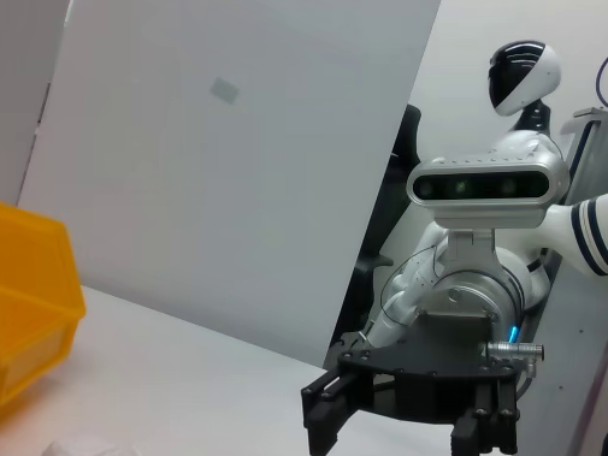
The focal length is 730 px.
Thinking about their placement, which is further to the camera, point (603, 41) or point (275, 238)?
point (603, 41)

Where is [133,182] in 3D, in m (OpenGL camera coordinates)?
(-0.196, 0.053, -0.834)

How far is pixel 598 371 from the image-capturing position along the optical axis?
200.2 centimetres

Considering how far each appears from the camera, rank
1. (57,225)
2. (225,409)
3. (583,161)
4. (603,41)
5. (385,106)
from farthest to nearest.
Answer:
(603,41) > (583,161) > (385,106) > (225,409) > (57,225)

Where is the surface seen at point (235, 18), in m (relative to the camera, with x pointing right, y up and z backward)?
(-0.076, 0.233, -0.808)

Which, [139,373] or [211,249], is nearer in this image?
[139,373]

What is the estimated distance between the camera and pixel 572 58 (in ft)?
7.711

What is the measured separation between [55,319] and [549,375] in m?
1.733

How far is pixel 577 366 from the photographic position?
6.563ft

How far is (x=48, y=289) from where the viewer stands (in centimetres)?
53.9

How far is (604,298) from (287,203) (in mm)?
1424

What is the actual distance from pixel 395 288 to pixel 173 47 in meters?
1.349

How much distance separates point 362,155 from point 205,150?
0.178 meters

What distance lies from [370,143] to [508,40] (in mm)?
1716

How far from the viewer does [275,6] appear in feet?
2.642

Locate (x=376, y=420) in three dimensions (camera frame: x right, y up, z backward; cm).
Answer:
(6.7, -18.0, -69.3)

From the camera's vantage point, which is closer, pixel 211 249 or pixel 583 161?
pixel 211 249

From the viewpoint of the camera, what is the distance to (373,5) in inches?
31.59

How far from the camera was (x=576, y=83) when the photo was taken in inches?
92.86

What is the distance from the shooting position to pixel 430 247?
6.729ft

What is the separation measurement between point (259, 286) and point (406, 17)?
0.342 metres

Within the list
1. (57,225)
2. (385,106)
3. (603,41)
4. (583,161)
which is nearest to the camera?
(57,225)

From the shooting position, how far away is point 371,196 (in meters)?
0.828
